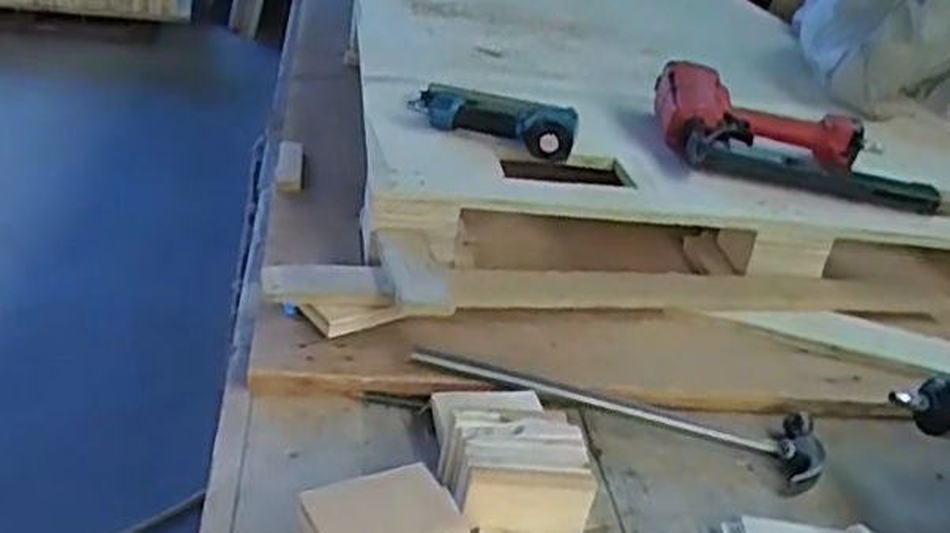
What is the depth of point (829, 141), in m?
1.146
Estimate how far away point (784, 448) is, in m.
0.809
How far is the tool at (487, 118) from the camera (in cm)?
111.8
